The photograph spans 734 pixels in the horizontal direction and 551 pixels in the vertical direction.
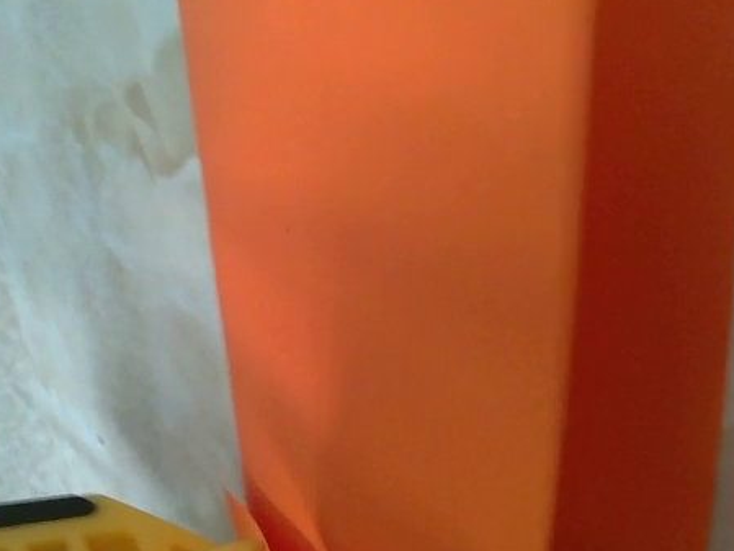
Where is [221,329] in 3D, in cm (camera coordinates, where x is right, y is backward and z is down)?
(-3.1, -13.4, 1.1)

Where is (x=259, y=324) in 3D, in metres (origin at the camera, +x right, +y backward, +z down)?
(-0.020, -0.117, 0.009)

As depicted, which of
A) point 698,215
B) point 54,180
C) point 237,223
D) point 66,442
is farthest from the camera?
point 66,442

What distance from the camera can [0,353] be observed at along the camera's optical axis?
28.6 centimetres

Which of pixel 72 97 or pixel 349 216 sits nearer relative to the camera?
pixel 349 216

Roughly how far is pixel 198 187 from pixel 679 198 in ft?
0.301

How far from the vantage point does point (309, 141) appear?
0.313 feet

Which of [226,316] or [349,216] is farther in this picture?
[226,316]

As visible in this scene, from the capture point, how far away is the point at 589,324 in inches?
2.88

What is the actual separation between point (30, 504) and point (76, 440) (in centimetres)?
10.7

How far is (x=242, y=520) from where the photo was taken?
0.465 feet

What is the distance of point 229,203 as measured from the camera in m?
0.118

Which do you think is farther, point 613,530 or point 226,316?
point 226,316

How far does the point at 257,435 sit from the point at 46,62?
4.72 inches

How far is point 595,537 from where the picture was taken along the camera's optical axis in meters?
0.077

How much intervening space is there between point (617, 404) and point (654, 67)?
35mm

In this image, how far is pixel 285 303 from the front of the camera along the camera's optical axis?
108 millimetres

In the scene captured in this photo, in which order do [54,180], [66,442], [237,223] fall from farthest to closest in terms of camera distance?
1. [66,442]
2. [54,180]
3. [237,223]

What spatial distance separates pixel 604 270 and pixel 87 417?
192 mm

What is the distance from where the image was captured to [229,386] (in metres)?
0.136

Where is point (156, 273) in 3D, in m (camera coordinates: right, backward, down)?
(-0.050, -0.151, 0.000)

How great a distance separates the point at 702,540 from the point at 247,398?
0.085 metres

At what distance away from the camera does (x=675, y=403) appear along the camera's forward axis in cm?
6.8
